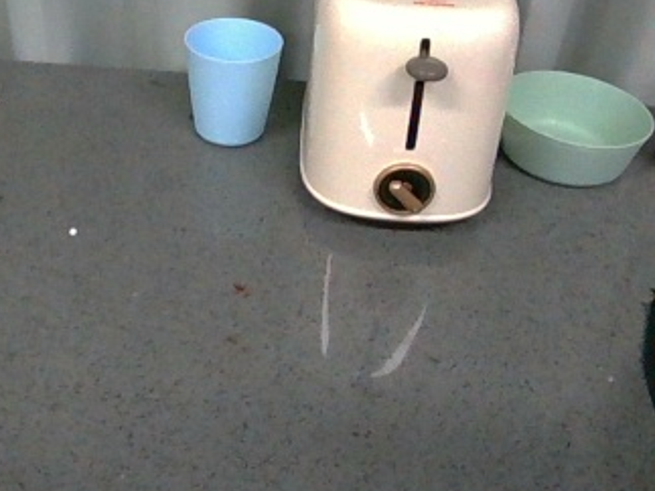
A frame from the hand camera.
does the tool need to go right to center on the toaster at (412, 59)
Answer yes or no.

Yes.

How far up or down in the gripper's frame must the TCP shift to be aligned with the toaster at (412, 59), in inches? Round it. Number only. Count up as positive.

-5

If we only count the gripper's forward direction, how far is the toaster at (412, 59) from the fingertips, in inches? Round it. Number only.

14

